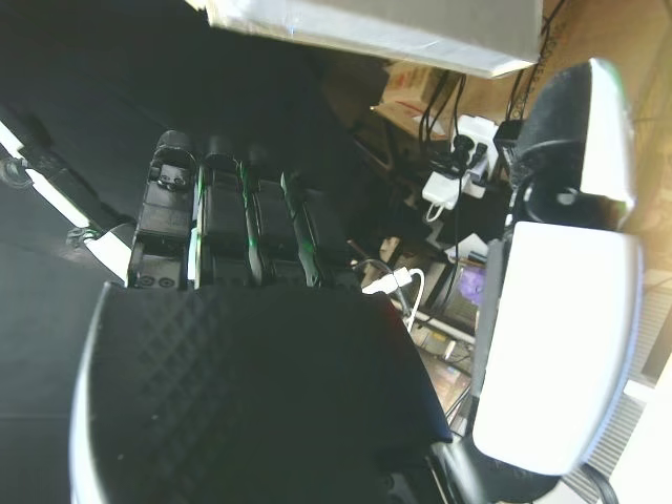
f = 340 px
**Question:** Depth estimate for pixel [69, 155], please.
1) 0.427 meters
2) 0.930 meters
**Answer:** 1

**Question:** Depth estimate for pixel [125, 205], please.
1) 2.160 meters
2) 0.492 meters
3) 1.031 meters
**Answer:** 2

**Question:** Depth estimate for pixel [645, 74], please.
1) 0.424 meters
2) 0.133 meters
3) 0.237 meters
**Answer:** 1

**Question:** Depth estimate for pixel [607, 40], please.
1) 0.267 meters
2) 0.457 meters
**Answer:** 2

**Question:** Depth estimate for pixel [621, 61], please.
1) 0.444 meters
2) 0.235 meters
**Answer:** 1

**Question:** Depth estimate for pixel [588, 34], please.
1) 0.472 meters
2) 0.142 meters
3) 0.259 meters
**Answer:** 1

